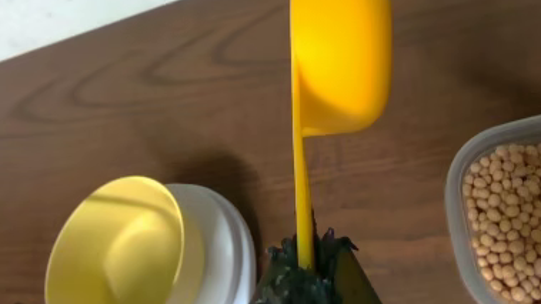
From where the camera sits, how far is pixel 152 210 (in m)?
0.368

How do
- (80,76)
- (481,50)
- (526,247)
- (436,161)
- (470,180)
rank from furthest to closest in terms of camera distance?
(80,76) > (481,50) > (436,161) > (470,180) > (526,247)

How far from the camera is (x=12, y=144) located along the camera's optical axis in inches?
22.84

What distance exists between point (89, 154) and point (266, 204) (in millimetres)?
230

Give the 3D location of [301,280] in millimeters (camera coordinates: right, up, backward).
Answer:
(5, -22, -80)

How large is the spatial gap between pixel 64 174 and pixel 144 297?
8.72 inches

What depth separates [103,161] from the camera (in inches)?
19.69

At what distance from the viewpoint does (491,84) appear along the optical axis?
13.99 inches

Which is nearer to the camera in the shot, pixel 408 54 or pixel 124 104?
pixel 408 54

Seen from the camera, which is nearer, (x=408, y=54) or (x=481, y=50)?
(x=481, y=50)

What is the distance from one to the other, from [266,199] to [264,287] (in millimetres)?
322

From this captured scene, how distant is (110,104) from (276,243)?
27.5 cm

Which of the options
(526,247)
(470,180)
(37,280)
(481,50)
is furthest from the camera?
(37,280)

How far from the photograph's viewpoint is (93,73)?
57.4cm

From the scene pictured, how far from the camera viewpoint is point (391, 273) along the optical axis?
1.084 feet

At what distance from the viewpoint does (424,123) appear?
1.202 ft

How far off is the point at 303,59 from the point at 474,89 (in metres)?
0.296

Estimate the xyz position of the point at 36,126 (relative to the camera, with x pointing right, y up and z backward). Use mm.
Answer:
(-282, 32, -576)

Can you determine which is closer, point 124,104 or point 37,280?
point 37,280

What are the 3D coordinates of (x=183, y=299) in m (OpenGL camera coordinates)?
(-0.057, -0.097, -0.320)

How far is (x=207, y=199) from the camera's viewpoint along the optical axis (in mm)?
377

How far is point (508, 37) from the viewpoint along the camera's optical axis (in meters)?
0.366

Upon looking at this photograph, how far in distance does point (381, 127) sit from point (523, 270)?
168 mm
